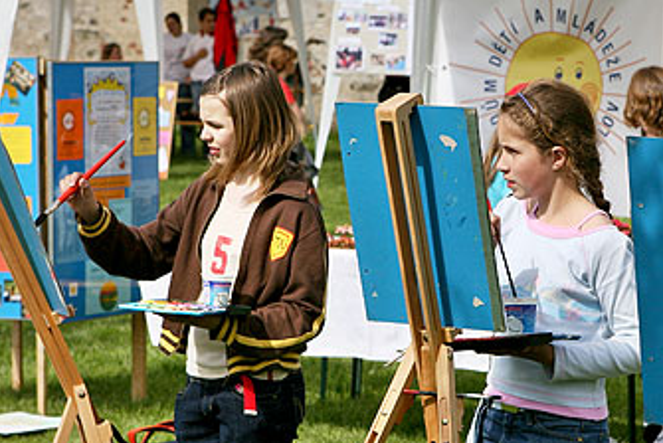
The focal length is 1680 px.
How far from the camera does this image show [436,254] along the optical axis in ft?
10.7

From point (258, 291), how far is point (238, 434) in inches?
13.2

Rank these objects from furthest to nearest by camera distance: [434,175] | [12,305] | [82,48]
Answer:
[82,48] → [12,305] → [434,175]

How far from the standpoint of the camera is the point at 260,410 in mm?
3938

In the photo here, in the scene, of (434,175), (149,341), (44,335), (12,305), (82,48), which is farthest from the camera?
(82,48)

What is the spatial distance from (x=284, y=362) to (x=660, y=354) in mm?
1530

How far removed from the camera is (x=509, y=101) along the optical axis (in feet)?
11.0

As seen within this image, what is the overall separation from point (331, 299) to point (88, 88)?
4.89ft

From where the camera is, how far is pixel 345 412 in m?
7.73

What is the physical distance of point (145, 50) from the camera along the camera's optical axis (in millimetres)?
17380

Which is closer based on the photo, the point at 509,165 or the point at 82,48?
the point at 509,165

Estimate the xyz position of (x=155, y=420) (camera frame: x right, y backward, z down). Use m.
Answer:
(-0.79, -7.65, 0.90)

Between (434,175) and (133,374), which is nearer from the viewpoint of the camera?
(434,175)

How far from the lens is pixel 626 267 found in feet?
10.8

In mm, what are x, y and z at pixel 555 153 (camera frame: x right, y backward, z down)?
(449, -3359, -138)

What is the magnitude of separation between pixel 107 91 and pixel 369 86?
18228mm

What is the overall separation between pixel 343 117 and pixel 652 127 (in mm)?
3608

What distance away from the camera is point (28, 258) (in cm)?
388

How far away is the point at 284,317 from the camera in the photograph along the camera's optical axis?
382cm

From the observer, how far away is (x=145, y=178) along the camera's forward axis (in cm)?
785

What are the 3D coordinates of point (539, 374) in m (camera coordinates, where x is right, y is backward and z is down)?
(0.41, -3.27, 0.30)

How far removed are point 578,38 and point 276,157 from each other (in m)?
4.64

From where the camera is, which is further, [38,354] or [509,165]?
[38,354]
